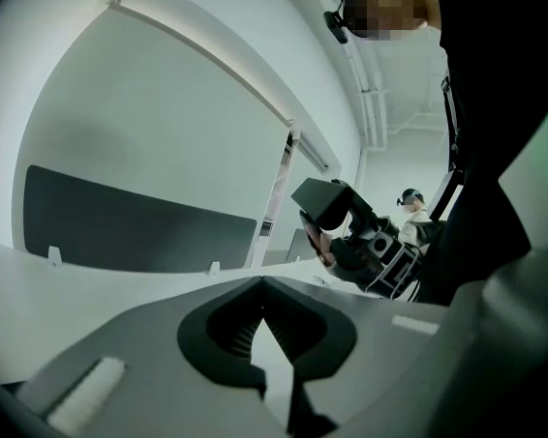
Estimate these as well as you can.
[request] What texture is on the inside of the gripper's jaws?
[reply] The inner faces of the jaws have fine ridges.
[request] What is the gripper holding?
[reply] The gripper doesn't appear to be holding anything.
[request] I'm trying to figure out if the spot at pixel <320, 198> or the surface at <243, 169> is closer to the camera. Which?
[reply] The spot at pixel <320, 198>
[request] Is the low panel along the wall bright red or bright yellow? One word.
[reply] Grey
